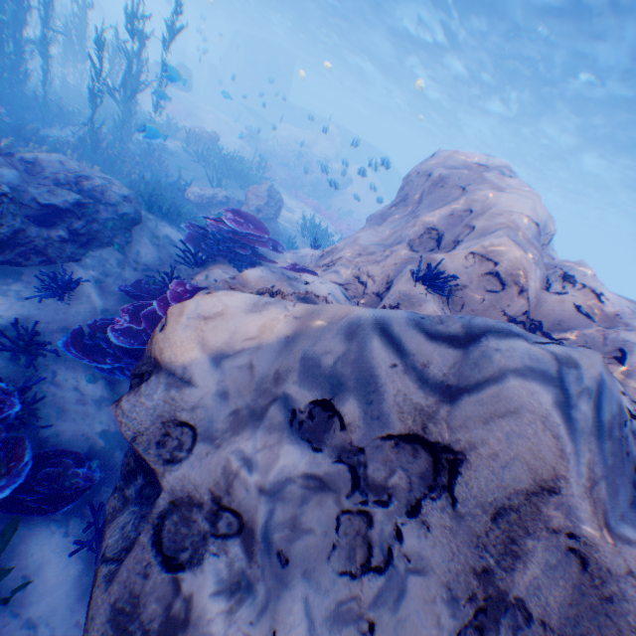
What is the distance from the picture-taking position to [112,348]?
4805mm

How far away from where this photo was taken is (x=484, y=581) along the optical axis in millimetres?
2127

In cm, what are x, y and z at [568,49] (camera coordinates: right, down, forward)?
(1181, -1265, 1496)

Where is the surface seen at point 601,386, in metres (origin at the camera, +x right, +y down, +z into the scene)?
(2.05, 0.49, 2.30)

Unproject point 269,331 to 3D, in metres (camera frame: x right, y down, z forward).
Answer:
(-0.47, 0.13, 3.08)

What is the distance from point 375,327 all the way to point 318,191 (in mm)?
23754

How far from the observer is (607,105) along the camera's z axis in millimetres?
17656

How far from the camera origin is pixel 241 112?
38375 mm

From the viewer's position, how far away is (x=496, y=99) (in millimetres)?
24641

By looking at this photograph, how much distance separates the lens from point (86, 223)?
549 cm

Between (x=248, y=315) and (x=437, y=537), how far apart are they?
2.40 m

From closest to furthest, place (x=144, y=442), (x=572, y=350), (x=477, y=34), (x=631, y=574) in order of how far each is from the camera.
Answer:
(x=631, y=574), (x=572, y=350), (x=144, y=442), (x=477, y=34)

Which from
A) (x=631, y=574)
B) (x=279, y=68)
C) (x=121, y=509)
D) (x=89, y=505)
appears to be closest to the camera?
(x=631, y=574)

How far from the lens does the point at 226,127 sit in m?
27.2

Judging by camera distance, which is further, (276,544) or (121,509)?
(121,509)

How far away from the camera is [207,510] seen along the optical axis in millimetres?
2527

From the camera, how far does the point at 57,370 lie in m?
4.32

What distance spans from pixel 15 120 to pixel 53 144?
1.93 metres

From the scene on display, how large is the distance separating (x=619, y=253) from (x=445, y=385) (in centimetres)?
8595

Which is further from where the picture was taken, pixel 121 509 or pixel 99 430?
pixel 99 430

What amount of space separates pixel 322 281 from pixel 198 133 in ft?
54.9

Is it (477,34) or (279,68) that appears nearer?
(477,34)

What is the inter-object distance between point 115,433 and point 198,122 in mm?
27976
